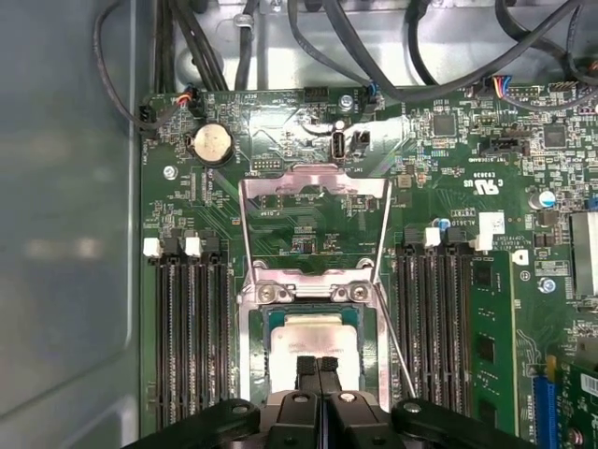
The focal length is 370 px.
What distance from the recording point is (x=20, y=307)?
11.6 cm

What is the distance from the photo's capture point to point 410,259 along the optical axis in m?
0.19

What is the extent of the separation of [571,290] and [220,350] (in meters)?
0.18

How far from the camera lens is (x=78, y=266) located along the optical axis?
14.7 cm

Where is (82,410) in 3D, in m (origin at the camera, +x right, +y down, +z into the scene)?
(-0.086, 0.073, 0.148)

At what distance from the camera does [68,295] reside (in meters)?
0.14

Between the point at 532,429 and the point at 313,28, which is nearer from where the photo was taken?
the point at 532,429

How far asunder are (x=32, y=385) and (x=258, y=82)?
17.8cm

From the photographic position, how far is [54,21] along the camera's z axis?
133 millimetres

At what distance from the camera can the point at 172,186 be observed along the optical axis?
0.647ft

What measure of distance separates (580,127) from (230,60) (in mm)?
197

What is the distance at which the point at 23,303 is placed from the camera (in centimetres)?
11.7

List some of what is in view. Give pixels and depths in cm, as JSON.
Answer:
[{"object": "socket", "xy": [276, 320], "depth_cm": 18.5}, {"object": "thin lever", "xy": [397, 347], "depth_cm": 18.7}, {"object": "cover", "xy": [313, 175], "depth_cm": 19.2}, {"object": "chip", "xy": [313, 339], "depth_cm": 18.2}]

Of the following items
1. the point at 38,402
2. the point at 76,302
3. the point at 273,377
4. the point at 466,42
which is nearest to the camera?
the point at 38,402

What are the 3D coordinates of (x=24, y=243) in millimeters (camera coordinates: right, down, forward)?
(-87, 5, 117)

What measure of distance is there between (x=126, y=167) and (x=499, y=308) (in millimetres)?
190

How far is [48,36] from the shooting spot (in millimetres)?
129

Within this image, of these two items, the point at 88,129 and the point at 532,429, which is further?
the point at 532,429
